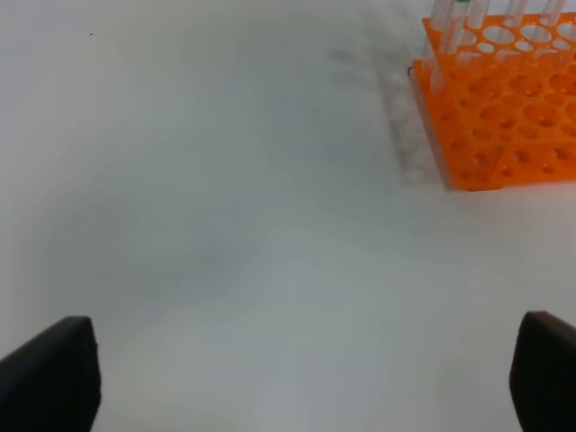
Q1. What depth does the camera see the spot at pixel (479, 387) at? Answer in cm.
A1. I'd estimate 32.3 centimeters.

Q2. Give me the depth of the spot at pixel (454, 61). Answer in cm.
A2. Looks like 41.9 centimeters.

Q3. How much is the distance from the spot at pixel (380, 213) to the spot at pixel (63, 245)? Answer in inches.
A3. They're about 8.9 inches apart.

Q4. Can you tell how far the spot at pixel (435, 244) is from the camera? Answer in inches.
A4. Around 15.2 inches.

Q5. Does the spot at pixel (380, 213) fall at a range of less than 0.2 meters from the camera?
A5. No.

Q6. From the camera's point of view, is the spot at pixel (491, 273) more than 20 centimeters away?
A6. Yes.

